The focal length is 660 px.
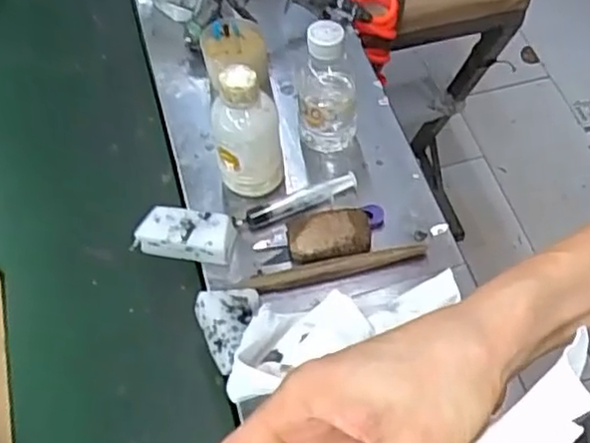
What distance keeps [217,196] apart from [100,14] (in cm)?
33.6

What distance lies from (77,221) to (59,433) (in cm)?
21.0

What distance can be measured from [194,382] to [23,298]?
19.0 centimetres

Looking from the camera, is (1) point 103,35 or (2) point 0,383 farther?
(1) point 103,35

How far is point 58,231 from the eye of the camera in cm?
68.1

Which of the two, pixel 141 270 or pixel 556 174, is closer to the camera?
pixel 141 270

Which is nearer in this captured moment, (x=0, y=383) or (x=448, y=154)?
(x=0, y=383)

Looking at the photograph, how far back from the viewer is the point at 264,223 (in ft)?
2.056

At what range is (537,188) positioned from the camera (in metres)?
1.612

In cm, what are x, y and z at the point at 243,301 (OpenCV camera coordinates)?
(-4.0, 6.6, 54.9)

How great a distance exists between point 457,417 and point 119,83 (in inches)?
25.11

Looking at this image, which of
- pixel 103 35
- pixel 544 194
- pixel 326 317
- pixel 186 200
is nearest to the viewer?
pixel 326 317

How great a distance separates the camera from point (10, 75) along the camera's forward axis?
0.811 meters

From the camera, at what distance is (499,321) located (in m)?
0.245

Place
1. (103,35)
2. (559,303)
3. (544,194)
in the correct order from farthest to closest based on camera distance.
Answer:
(544,194) > (103,35) > (559,303)

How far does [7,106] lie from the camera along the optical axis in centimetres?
77.4

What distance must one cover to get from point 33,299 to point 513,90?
1462 mm

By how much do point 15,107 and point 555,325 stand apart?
673mm

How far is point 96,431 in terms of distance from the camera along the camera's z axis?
0.565 m

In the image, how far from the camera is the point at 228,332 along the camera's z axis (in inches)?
20.53

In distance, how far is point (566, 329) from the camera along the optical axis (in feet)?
0.866

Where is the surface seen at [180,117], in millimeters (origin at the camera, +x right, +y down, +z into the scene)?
(-117, -109, 725)

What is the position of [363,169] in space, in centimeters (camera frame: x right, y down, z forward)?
(6.8, -5.1, 65.1)
